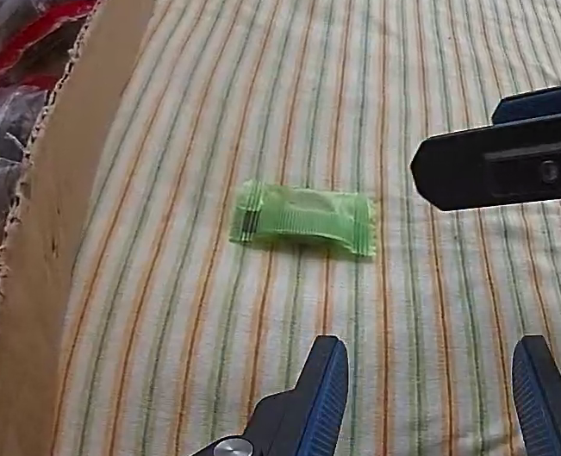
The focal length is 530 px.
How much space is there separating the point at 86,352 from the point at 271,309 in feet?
0.178

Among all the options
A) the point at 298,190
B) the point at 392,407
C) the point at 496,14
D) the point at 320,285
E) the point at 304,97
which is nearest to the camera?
the point at 392,407

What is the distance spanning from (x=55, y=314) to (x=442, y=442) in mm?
106

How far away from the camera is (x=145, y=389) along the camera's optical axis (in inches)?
5.17

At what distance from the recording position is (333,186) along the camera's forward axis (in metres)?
0.176

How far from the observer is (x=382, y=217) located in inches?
6.66

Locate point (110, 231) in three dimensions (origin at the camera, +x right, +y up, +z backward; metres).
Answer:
(-0.054, -0.001, -0.160)

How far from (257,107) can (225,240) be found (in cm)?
6.1

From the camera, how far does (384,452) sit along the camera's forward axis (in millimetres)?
124

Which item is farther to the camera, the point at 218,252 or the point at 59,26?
the point at 59,26

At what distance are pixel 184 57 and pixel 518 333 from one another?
166 mm

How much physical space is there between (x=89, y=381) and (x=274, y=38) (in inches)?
6.27

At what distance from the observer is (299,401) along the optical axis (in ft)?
0.312

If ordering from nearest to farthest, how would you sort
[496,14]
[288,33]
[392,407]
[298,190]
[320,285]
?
[392,407] < [320,285] < [298,190] < [288,33] < [496,14]

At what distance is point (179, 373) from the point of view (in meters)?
0.135

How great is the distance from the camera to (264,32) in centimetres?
22.5

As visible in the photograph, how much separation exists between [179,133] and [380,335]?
10.0 centimetres

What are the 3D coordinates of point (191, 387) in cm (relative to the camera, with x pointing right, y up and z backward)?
(-2.5, -4.1, -13.2)

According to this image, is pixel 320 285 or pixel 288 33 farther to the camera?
pixel 288 33

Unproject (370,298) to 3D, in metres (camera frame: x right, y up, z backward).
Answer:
(0.026, -0.020, -0.150)

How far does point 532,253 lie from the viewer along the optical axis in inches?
6.39

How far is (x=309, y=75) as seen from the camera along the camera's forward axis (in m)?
0.209

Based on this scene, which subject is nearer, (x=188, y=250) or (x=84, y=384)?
(x=84, y=384)
